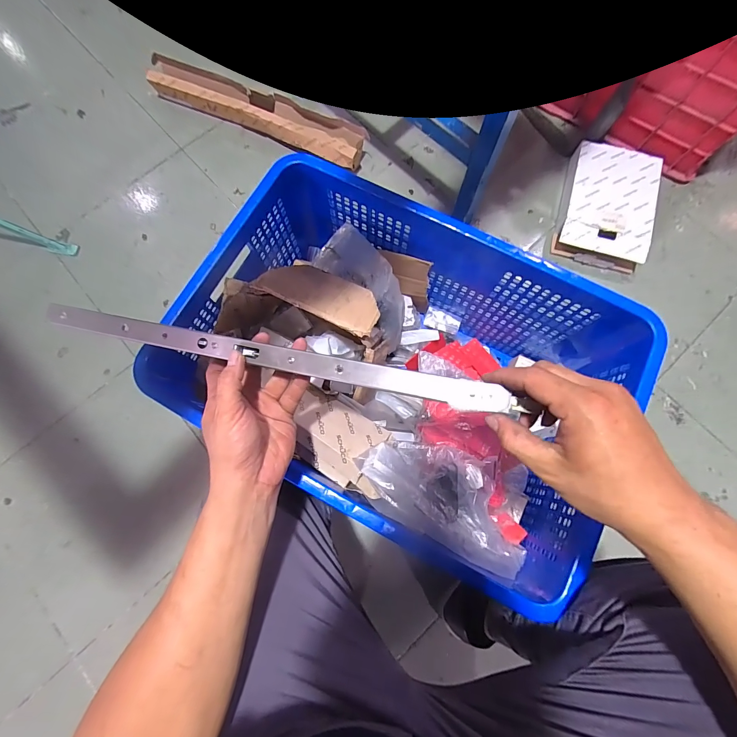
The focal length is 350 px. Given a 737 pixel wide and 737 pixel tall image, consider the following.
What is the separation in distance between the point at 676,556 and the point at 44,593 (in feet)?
3.33

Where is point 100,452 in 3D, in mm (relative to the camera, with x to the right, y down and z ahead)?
(-558, 174, 730)

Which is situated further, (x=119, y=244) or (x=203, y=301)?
(x=119, y=244)

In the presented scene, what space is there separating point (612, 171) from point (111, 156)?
1247 mm

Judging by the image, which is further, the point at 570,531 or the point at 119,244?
the point at 119,244

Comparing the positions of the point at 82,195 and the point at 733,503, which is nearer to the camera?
the point at 733,503

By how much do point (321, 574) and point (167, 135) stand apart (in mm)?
1096

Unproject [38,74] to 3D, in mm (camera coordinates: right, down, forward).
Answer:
(-897, -800, 955)

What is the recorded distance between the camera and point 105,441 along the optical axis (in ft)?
2.42

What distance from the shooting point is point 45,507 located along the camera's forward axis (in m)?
0.72

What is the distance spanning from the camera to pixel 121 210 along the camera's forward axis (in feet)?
2.84

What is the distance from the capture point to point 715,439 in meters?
0.74

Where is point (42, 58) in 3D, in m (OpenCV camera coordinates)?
(-0.894, -0.850, 0.962)

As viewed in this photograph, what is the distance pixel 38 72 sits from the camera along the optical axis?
3.135ft

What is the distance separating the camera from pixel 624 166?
84.0cm

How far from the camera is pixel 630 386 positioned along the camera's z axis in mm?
457

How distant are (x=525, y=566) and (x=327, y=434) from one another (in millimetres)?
327

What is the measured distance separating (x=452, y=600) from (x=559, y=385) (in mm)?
550

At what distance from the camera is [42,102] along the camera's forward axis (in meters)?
0.93

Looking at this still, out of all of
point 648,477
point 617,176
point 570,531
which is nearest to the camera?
point 648,477

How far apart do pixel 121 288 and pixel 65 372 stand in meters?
0.23

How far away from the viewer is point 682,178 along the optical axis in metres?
0.89

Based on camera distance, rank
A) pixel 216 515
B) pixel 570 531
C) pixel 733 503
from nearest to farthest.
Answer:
pixel 216 515
pixel 570 531
pixel 733 503
